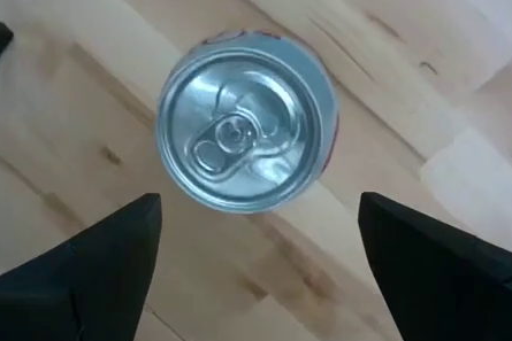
the silver can located at (246, 130) forward distance from tips along the gripper's pointing direction (meters): 0.020
the silver can located at (246, 130) offset left or right of the fingertips (meters; positive means right): -0.006
Camera frame vertical offset sign from the tool axis for the silver can located at (246, 130): up
